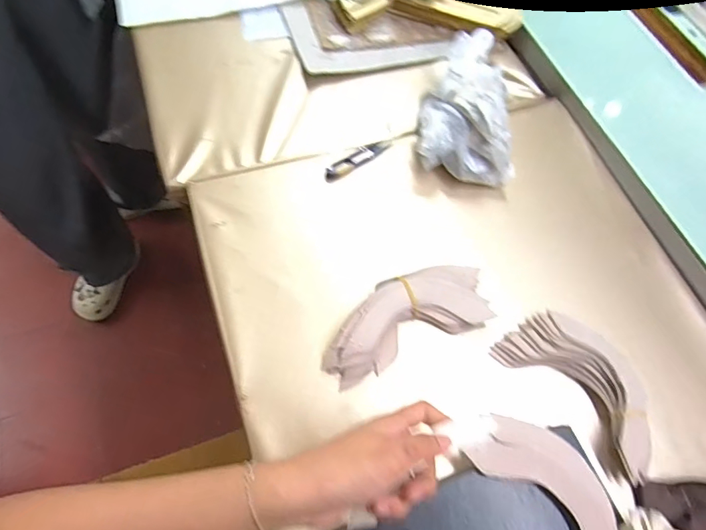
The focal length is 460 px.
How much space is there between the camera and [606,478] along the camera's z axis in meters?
0.440

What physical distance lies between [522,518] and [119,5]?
2.659 feet

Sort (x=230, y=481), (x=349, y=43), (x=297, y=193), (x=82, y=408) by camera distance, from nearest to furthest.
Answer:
1. (x=230, y=481)
2. (x=297, y=193)
3. (x=349, y=43)
4. (x=82, y=408)

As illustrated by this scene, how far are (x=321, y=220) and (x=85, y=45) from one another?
0.548 m

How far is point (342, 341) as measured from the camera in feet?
1.462

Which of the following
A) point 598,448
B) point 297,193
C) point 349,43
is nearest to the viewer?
point 598,448

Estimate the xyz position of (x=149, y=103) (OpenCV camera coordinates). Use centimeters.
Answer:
(-26.0, -20.6, 58.3)

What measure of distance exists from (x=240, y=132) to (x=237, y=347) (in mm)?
283

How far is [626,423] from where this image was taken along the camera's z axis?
42.7cm

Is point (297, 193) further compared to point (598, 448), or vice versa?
point (297, 193)

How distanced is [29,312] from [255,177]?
1017 millimetres

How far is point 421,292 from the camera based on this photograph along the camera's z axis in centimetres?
48.1

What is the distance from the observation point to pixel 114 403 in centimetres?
116.8

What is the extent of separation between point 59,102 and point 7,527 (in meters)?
0.714

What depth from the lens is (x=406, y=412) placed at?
347mm

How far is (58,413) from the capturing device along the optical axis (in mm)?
1121

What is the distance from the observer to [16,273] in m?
1.240

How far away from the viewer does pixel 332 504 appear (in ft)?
0.948

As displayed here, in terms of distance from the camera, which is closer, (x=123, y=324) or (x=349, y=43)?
(x=349, y=43)

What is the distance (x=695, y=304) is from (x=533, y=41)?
421 millimetres

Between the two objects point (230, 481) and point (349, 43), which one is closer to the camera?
point (230, 481)

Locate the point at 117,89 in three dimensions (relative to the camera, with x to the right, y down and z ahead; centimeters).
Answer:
(-38.7, -28.8, 75.0)

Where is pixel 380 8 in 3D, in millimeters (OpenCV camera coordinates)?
(39, -373, 665)
